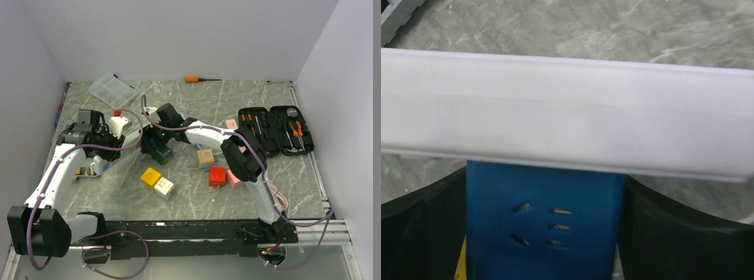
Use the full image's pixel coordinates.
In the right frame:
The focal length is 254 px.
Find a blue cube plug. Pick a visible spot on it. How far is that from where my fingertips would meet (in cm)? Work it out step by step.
Where the fingertips would meet: pixel (540, 171), depth ≈ 14.9 cm
Blue cube plug: pixel (543, 223), depth ≈ 9.2 cm
Ahead = object depth − fingertip depth = 9.2 − 14.9 = -5.7 cm
Right of the fingertips ≈ 0.3 cm
Down from the fingertips ≈ 1.2 cm
Distance = √(ahead² + right² + down²) = √((-5.7)² + 0.3² + 1.2²) = 5.8 cm
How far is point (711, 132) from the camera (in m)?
0.064
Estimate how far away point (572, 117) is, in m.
0.067
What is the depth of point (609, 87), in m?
0.066
